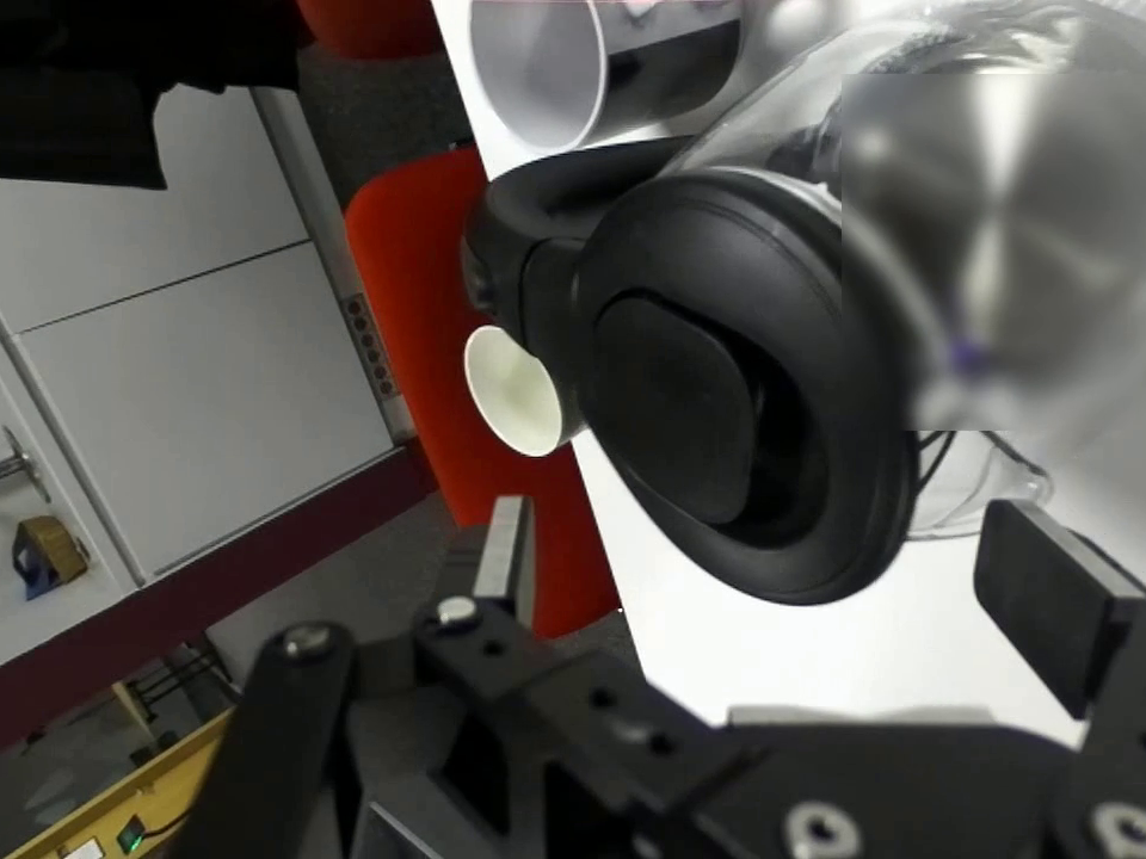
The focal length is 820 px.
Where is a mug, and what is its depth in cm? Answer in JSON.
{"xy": [632, 81], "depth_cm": 35.1}
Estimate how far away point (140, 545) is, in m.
1.848
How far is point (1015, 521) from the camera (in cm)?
15.0
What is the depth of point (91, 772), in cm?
501.8
